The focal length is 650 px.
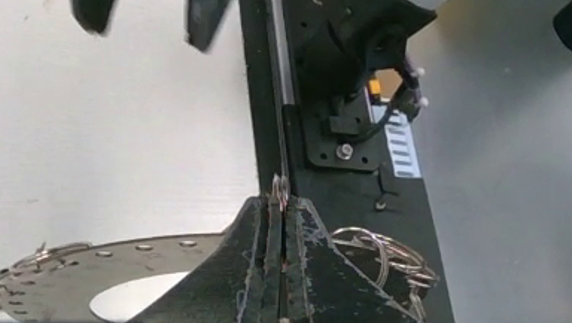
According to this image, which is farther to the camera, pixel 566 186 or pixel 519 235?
pixel 566 186

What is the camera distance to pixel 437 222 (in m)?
0.576

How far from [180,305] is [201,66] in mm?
480

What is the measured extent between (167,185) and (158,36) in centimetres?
13.8

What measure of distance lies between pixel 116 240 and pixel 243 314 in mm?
391

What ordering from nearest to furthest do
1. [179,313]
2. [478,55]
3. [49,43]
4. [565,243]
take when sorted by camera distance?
[179,313], [49,43], [565,243], [478,55]

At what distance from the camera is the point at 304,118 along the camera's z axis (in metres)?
0.560

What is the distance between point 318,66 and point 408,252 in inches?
6.95

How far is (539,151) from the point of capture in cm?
67.1

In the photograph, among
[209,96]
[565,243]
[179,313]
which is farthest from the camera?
[565,243]

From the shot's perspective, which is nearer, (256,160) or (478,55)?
(256,160)

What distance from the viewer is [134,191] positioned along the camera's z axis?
476 millimetres

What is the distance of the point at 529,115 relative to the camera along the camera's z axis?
691 mm

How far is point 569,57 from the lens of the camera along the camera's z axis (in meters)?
0.768

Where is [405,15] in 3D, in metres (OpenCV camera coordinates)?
(0.091, -0.111, 0.484)

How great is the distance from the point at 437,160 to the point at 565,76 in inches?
9.84

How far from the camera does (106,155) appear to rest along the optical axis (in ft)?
1.575

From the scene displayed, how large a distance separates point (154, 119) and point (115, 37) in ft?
0.263

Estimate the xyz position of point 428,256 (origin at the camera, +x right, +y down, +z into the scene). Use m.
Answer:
(0.121, 0.080, 0.552)

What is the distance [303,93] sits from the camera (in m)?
0.572

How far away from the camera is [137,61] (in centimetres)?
52.7

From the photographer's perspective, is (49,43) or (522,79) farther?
(522,79)

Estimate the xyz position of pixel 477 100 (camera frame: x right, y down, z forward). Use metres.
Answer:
(0.199, -0.064, 0.670)
